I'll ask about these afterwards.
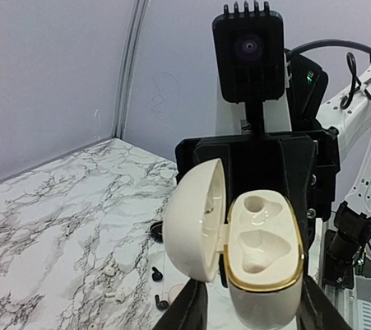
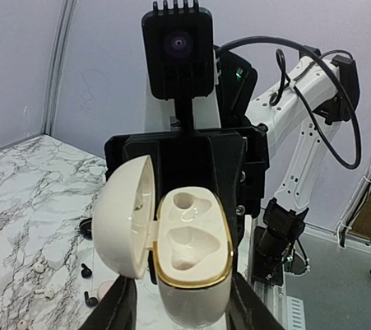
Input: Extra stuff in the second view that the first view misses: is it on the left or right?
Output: right
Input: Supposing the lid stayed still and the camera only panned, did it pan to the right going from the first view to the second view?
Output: yes
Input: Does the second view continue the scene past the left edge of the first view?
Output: no
